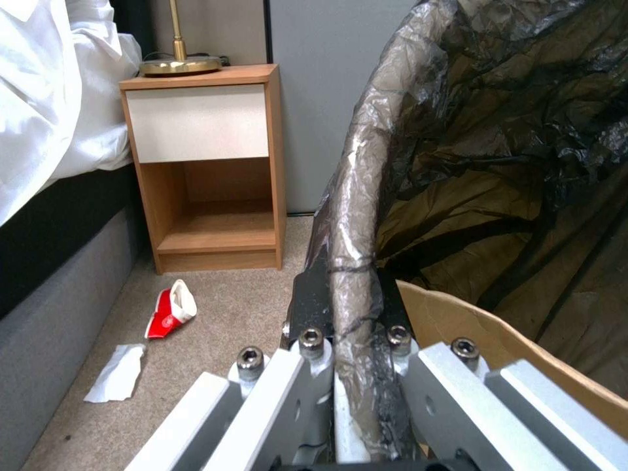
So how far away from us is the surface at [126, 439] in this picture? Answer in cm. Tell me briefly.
About 55.8 centimetres.

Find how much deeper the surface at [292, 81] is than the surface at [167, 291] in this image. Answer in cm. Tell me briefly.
Looks like 20.3 centimetres.

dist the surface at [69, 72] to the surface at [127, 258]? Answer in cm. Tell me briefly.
42.3 centimetres or so.

